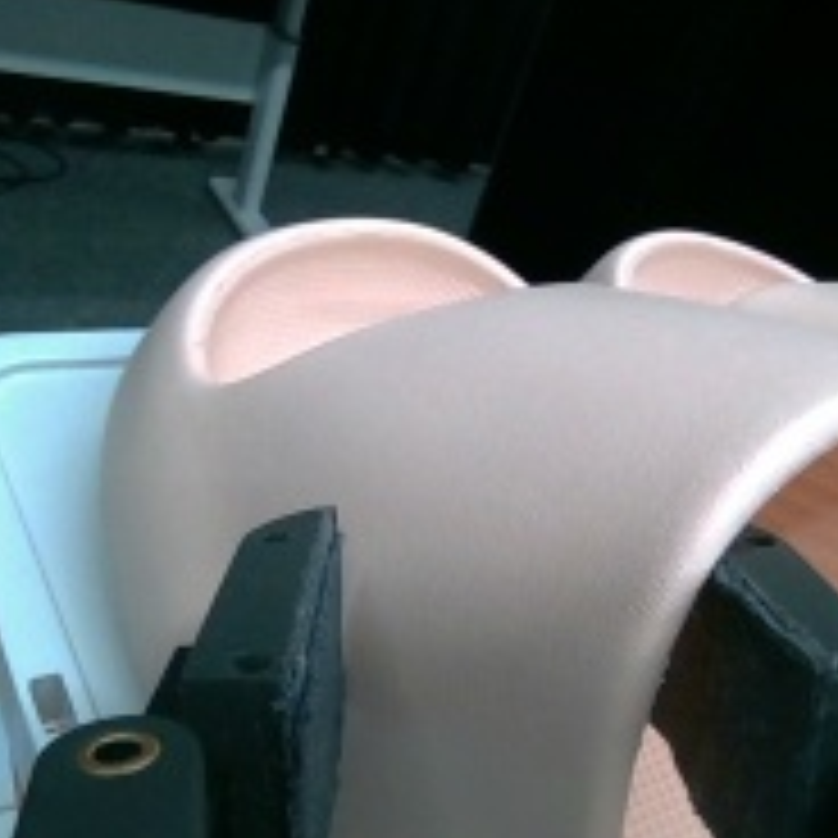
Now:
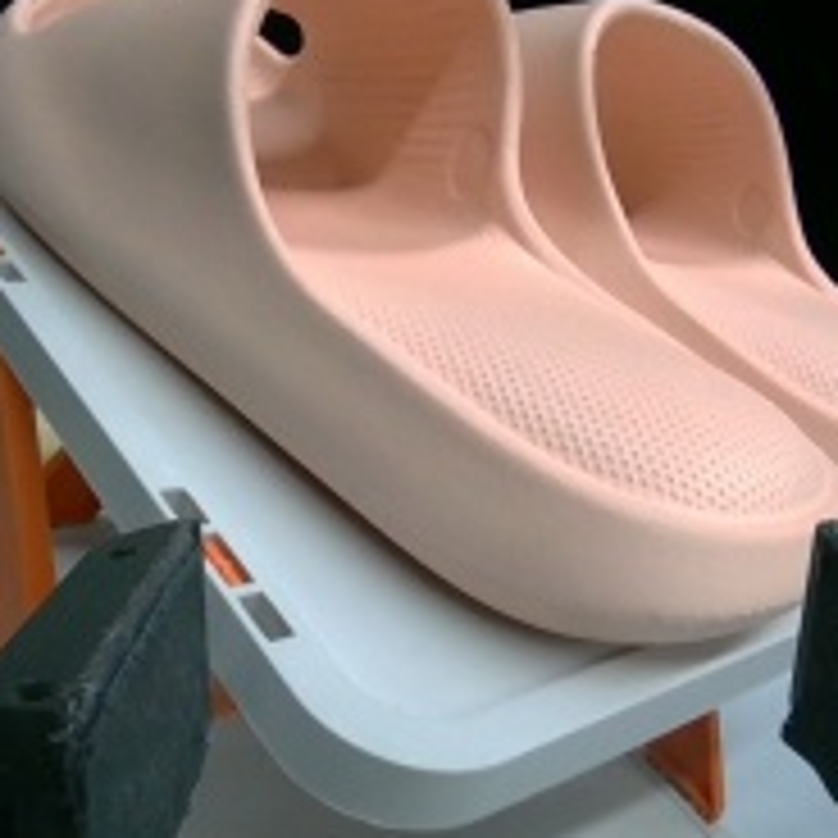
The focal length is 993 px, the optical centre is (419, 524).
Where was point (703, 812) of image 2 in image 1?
out of view
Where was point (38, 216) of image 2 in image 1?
hidden
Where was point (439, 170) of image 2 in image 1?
hidden
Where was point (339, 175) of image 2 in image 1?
hidden
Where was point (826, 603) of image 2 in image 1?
on the gripper
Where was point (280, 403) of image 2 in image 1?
out of view
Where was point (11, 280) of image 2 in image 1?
out of view
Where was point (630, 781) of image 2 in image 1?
out of view
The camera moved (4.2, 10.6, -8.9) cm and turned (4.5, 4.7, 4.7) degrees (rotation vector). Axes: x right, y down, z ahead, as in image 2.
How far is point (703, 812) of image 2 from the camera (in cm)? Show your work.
Match in image 1: out of view, so can't triangulate
Depth by eye ≈ 37.4 cm
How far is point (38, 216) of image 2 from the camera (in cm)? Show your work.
Match in image 1: hidden, so can't triangulate
Depth by eye ≈ 21.3 cm
